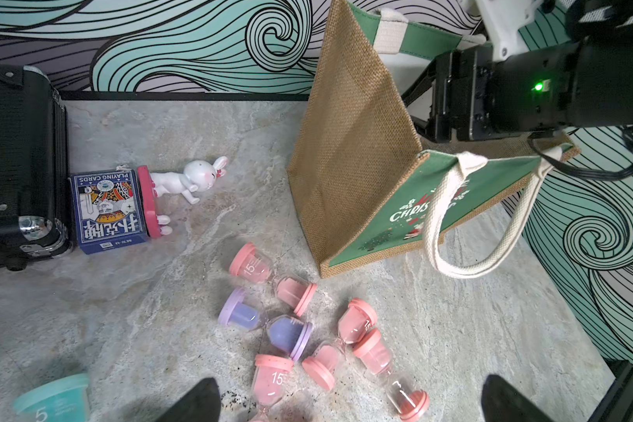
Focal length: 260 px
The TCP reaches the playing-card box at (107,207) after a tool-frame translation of 0.28 m to the left, 0.02 m down and 0.22 m forward.
